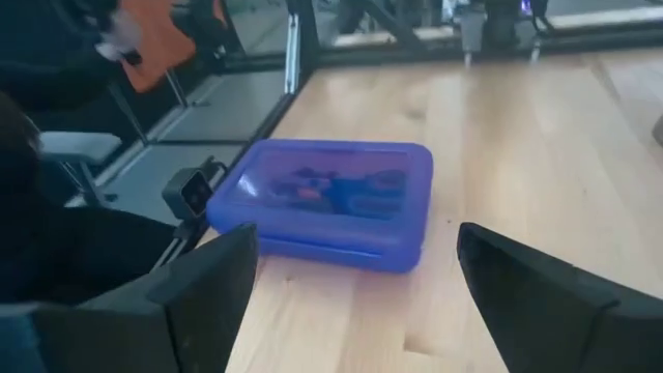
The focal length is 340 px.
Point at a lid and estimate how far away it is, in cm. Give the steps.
Position in the image: (329, 193)
Endpoints: (216, 193), (428, 199)
Size in pixels = √((428 − 216)² + (199 − 193)²) = 212 px
True size ≈ 21.2 cm
Depth = focal length × true size ÷ size in pixels = 340 × 21.2 ÷ 212 = 34.0 cm
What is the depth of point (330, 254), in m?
0.30
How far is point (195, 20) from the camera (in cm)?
66.9
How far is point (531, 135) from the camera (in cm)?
41.1
